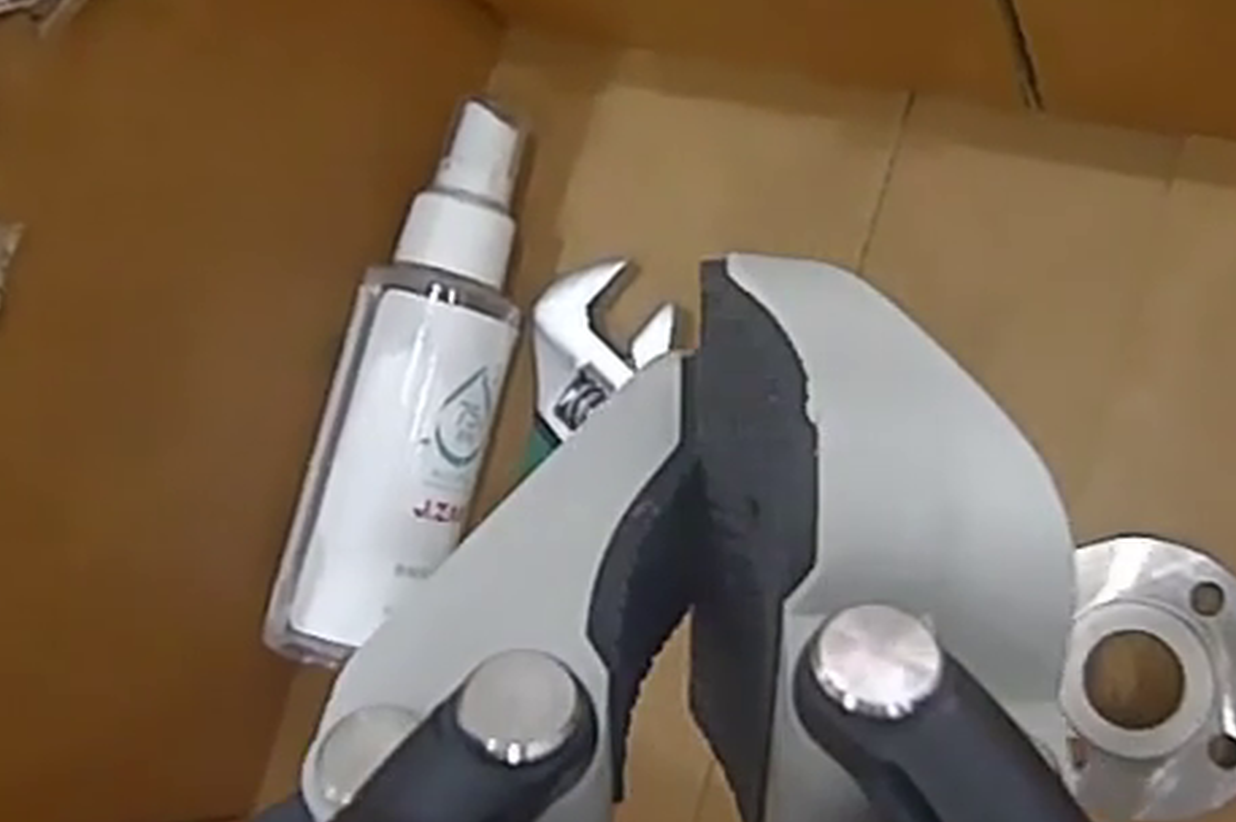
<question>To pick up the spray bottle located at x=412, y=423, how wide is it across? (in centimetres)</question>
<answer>3.8 centimetres</answer>
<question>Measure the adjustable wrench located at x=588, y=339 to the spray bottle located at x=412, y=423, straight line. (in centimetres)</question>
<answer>4.5 centimetres</answer>
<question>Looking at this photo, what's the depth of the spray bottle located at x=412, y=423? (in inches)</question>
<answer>11.4 inches</answer>
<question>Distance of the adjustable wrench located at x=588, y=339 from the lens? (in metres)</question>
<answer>0.305 metres</answer>
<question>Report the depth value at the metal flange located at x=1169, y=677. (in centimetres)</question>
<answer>25.4 centimetres</answer>
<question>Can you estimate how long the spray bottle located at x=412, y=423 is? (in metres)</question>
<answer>0.133 metres</answer>
